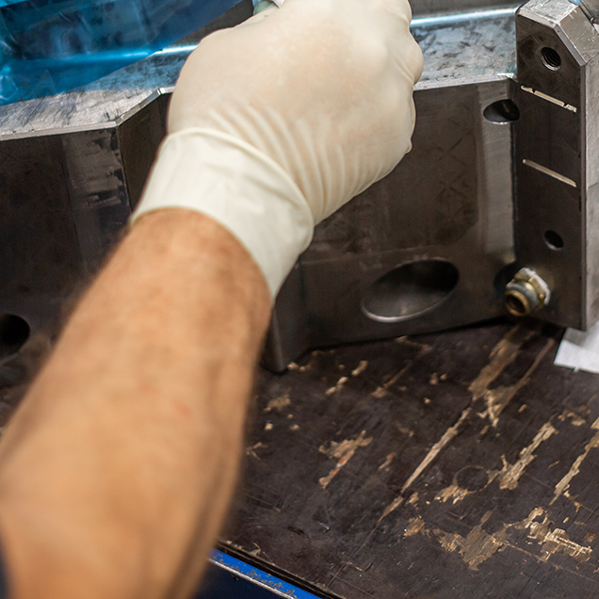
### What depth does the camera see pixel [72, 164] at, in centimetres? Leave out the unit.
83.5

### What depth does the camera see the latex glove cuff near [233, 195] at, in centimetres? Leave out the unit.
71.8

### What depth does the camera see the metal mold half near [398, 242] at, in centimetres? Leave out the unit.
88.2

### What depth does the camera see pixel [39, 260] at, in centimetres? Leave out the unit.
86.5

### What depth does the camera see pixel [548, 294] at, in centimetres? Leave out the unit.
87.7

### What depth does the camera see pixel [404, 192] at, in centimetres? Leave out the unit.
86.6

